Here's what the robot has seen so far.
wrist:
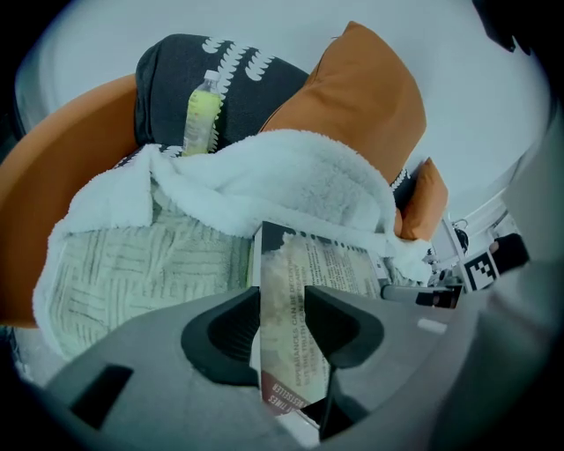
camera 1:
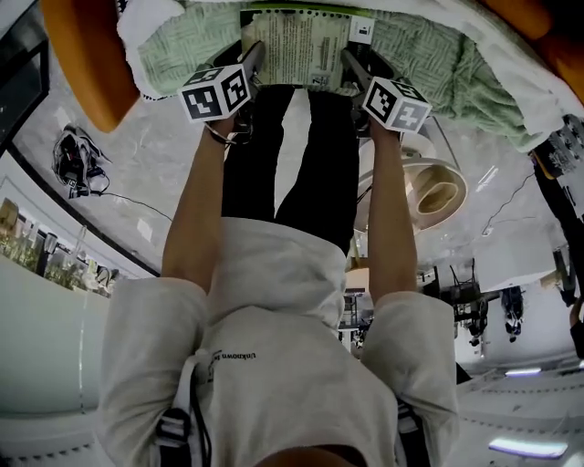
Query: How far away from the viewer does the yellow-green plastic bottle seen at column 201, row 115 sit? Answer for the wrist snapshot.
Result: Estimated at 18.8 cm.
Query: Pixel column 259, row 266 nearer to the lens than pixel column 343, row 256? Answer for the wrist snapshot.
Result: yep
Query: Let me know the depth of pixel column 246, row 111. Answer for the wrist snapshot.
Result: Roughly 26.2 cm.
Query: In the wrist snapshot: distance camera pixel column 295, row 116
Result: 19.4 cm from the camera.
